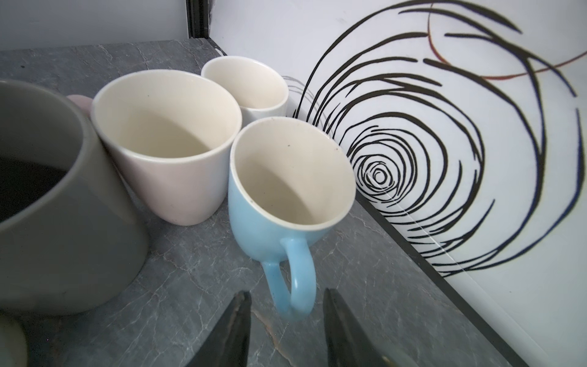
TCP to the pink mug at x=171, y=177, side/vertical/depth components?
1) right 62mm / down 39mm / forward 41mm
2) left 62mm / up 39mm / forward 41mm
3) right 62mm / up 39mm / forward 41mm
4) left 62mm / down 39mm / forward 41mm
2
